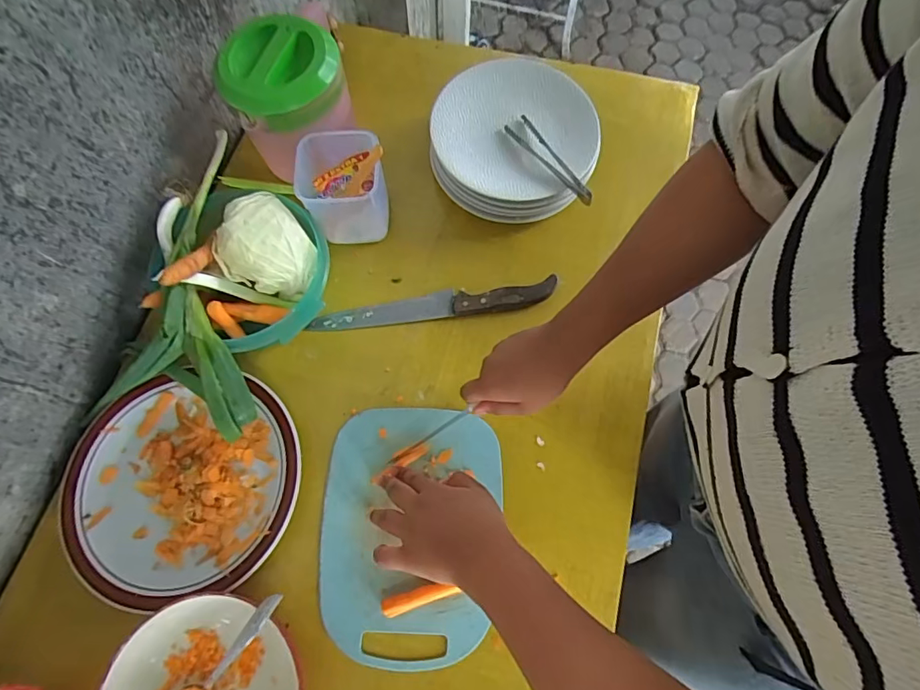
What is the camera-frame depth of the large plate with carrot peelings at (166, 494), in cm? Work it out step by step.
Edges: (61, 486), (300, 486)
True size across the view ≈ 25.0 cm
Apparent size = 300 - 61 = 239 px
Focal length ≈ 510 px
Distance from the camera = focal length · true size / apparent size = 510 · 25.0 / 239 = 53.3 cm
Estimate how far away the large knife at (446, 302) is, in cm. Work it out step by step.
Edges: (310, 323), (555, 290)
True size across the view ≈ 29.3 cm
Apparent size = √((555 - 310)² + (323 - 290)²) = 247 px
Distance from the camera = focal length · true size / apparent size = 510 · 29.3 / 247 = 60.5 cm
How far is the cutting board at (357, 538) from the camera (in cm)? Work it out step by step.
Edges: (413, 407), (413, 673)
True size across the view ≈ 27.4 cm
Apparent size = 673 - 407 = 266 px
Distance from the camera = focal length · true size / apparent size = 510 · 27.4 / 266 = 52.5 cm
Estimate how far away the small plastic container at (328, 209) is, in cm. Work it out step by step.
Edges: (341, 130), (341, 244)
True size across the view ≈ 13.5 cm
Apparent size = 244 - 130 = 114 px
Distance from the camera = focal length · true size / apparent size = 510 · 13.5 / 114 = 60.4 cm
